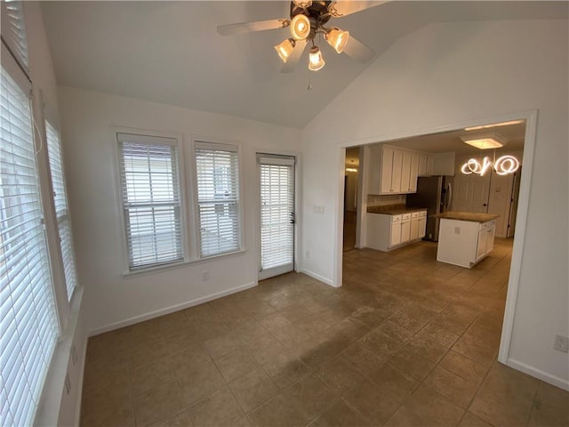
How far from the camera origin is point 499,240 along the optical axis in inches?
254

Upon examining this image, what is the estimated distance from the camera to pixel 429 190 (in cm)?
638

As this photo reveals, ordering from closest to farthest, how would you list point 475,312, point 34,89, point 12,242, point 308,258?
1. point 12,242
2. point 34,89
3. point 475,312
4. point 308,258

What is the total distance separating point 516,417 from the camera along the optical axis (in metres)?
1.64

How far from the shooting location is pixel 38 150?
1389 mm

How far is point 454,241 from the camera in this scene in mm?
4582

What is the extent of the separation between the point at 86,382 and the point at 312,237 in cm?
307

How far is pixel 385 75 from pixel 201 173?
249cm

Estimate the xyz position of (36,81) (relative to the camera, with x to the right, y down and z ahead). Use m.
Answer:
(-1.55, -0.83, 1.48)

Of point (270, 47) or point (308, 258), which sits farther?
point (308, 258)

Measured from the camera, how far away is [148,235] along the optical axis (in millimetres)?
2727

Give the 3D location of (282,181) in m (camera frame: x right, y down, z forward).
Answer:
(-0.04, -0.52, 3.86)

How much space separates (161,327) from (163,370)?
0.69 metres

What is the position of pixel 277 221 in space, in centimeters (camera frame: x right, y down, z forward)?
(-11, 12, 389)

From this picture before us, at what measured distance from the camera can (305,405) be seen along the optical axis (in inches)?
68.1

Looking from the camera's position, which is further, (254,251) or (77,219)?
(254,251)

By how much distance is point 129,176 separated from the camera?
254 cm

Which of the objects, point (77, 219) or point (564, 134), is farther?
point (77, 219)

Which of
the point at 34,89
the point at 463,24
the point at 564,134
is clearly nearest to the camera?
the point at 34,89

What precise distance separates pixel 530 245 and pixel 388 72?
2.20 metres

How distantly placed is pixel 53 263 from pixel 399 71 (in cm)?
349

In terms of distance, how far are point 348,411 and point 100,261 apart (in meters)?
2.67

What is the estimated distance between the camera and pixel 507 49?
1923 mm
